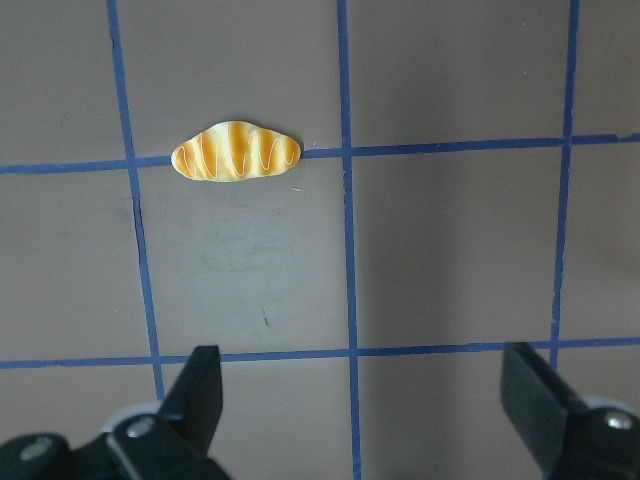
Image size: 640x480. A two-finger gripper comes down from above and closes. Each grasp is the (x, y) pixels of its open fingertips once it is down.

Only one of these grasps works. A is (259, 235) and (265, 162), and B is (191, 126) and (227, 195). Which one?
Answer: B

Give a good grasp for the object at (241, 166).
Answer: [[229, 111], [244, 188]]

